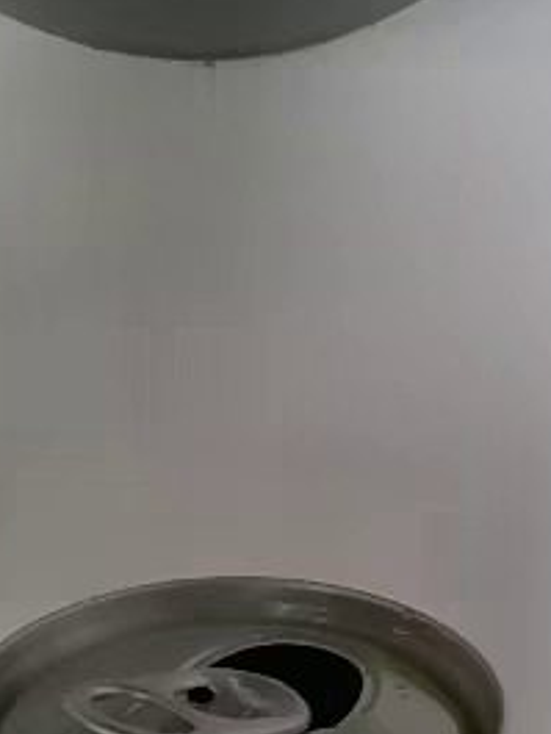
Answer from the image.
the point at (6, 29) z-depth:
19.4 cm
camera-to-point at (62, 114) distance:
19.3 cm
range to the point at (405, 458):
19.2 cm
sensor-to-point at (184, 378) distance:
19.0 cm
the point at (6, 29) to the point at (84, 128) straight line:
2.3 cm
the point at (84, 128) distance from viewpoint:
19.4 cm
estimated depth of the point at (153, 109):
19.5 cm
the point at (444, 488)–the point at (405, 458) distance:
0.9 cm
